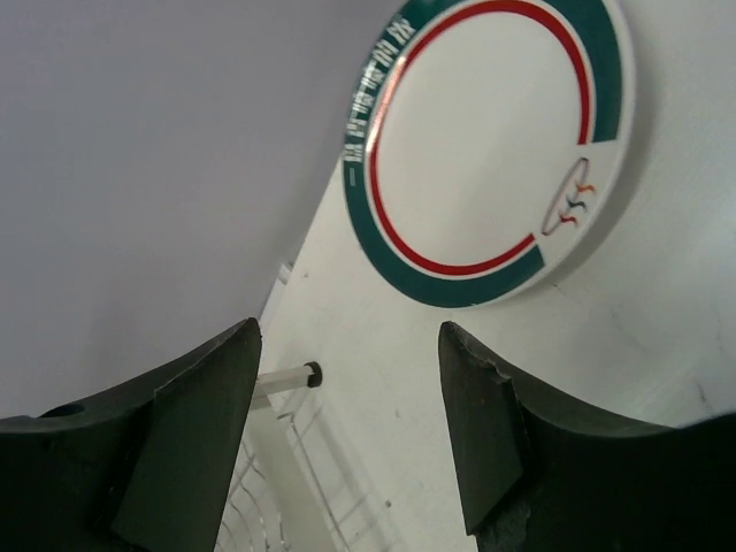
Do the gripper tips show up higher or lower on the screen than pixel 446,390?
higher
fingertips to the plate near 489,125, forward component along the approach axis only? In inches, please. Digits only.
6.2
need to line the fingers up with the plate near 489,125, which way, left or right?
right
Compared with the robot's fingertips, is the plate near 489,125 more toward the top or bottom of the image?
top
